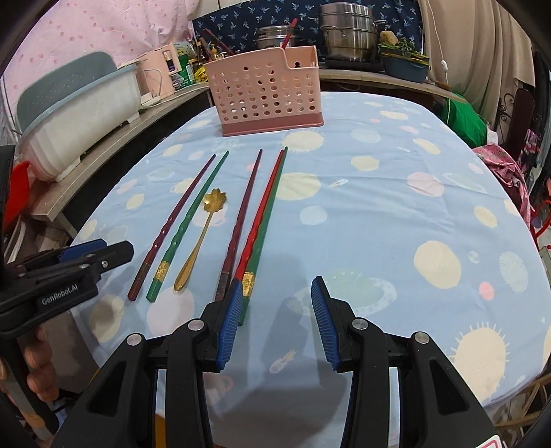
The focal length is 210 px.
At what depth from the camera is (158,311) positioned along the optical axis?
0.478ft

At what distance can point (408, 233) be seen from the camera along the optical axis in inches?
6.25

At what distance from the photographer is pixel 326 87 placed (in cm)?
71.3

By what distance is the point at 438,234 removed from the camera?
15.1 centimetres

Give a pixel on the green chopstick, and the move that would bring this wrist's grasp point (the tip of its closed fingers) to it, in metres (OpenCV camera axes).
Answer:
[263, 226], offset (-0.013, -0.041, 0.059)

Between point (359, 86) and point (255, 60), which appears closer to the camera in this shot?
point (255, 60)

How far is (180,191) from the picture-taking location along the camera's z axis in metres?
0.256

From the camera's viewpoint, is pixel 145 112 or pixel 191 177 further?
pixel 145 112

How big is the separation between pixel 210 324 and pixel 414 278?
0.140 m

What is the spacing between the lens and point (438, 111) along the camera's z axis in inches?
26.64

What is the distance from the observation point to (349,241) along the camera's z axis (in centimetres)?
16.5

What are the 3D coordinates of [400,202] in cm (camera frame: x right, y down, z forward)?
(12.1, -2.8, 18.3)

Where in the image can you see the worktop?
(379, 207)

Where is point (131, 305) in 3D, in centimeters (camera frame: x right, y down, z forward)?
(-13.1, 6.7, 15.2)

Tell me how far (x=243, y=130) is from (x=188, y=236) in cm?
23.8

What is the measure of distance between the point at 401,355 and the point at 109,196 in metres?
0.443

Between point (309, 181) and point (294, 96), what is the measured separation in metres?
0.175

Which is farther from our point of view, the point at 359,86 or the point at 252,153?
the point at 359,86

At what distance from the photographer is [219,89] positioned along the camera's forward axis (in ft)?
0.964
